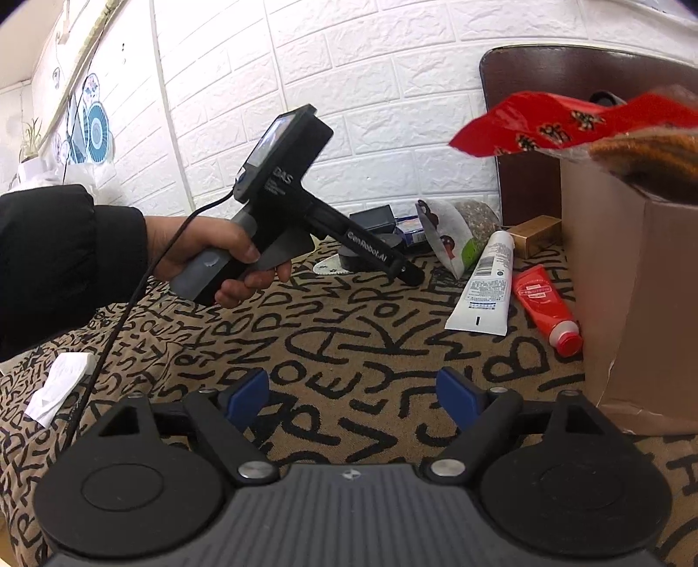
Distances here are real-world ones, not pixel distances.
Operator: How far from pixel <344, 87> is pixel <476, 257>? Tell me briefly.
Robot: They're about 30.9cm apart.
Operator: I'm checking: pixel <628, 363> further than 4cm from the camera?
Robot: yes
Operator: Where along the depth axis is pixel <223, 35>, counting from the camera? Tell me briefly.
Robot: I'd say 39.3cm.
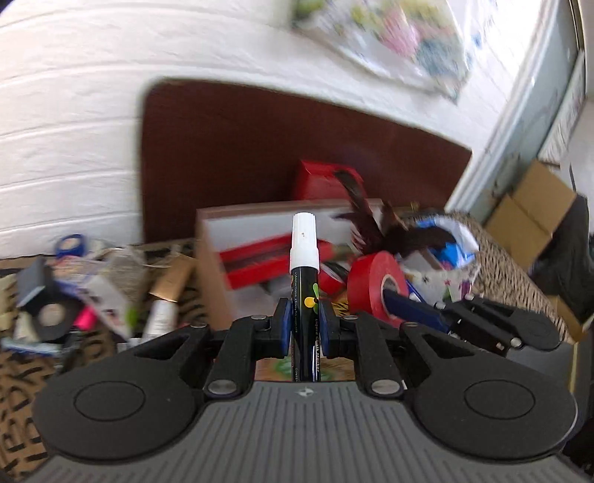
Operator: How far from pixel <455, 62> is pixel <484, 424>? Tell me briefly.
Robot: They're about 54.1cm apart.
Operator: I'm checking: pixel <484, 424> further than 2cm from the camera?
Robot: yes
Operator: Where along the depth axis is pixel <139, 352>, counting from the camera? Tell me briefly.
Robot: I'd say 6.8cm.
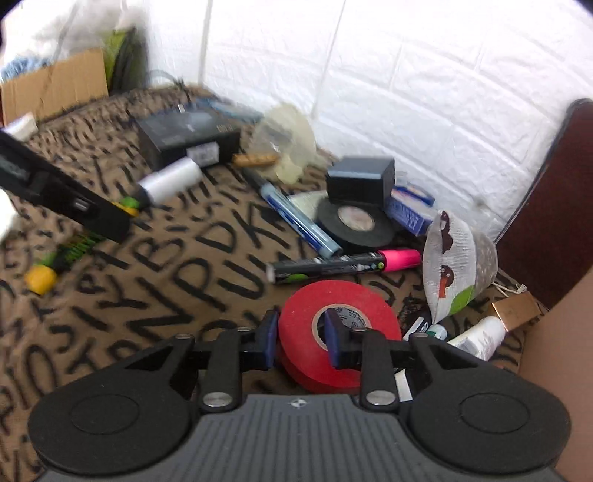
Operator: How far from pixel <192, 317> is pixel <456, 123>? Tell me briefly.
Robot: They're about 29.9cm apart.
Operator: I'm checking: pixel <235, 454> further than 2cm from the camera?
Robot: yes
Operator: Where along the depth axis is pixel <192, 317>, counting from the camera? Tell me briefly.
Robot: I'd say 15.2cm.
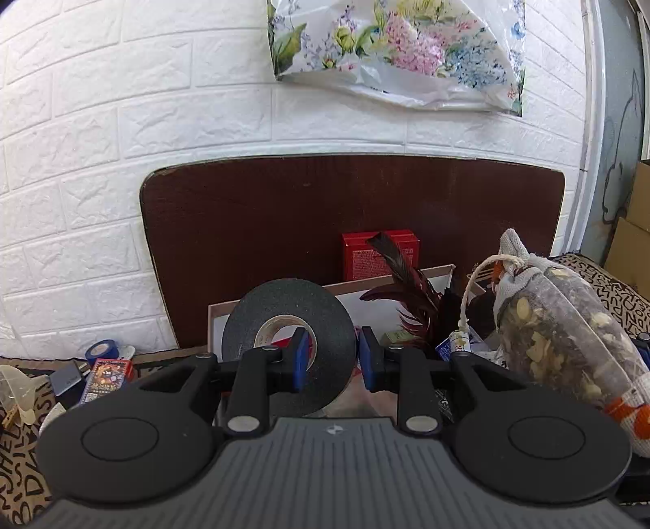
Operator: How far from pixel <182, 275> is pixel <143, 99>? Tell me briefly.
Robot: They're about 20.8cm apart.
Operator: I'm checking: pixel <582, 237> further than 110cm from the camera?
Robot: no
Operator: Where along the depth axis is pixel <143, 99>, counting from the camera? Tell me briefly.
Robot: I'd say 23.9cm.
